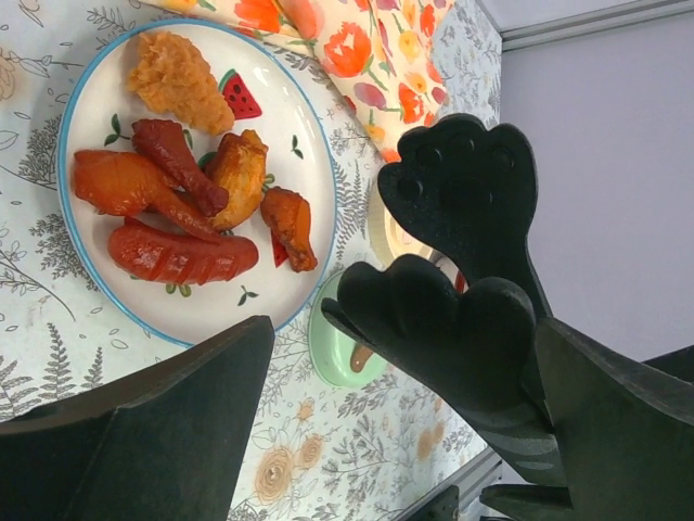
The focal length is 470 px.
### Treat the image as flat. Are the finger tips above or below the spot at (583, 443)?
above

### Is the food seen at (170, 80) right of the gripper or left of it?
left

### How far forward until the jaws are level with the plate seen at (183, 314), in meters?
0.077 meters

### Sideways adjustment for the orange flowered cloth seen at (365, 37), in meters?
0.035 meters to the left

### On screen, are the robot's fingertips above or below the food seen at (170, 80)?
below

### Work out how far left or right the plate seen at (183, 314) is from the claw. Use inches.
5.4 inches to the left

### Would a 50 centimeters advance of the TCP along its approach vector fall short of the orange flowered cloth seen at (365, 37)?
no

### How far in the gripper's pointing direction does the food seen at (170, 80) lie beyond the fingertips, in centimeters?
15.1 centimeters

